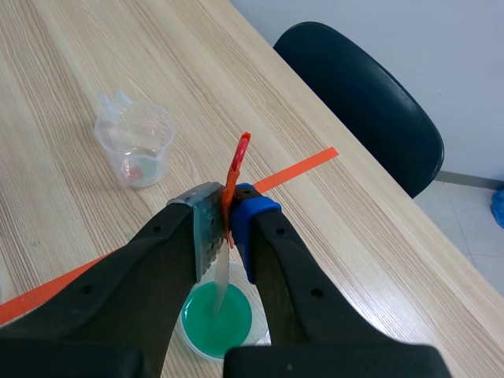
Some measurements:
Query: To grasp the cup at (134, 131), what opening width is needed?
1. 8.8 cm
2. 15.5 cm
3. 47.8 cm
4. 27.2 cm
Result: 1. 8.8 cm
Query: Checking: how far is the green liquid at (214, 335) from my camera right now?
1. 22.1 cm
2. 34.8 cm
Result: 2. 34.8 cm
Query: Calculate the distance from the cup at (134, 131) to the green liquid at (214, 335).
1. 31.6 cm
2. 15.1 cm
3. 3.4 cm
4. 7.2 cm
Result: 1. 31.6 cm
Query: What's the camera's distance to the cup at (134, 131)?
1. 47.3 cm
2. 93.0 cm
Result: 1. 47.3 cm
